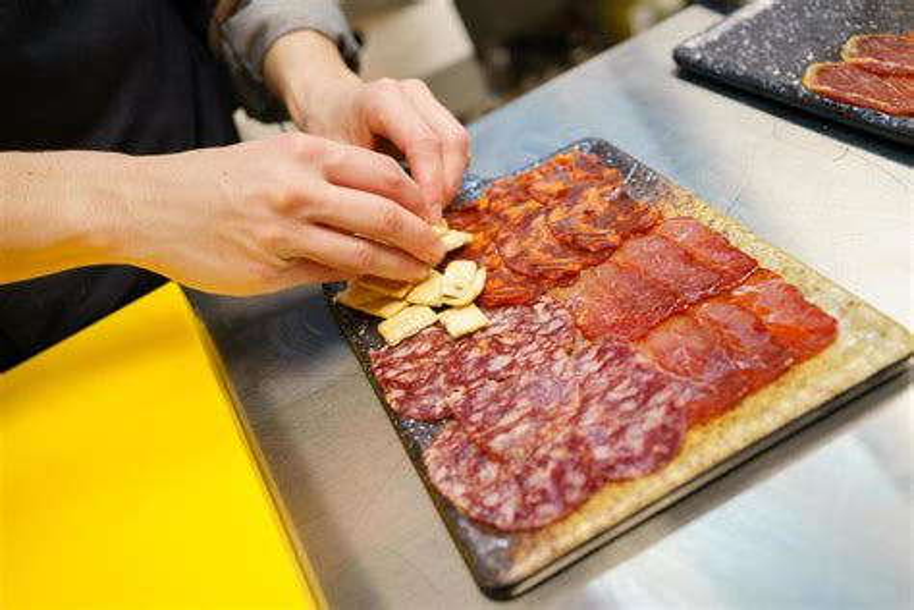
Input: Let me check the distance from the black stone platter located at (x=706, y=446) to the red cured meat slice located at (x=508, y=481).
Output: 0.100 m.
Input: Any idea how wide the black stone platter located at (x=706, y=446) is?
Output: 0.234 m.
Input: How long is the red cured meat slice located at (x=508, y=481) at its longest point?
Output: 0.082 m.
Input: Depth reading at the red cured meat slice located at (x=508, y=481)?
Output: 0.548 m.
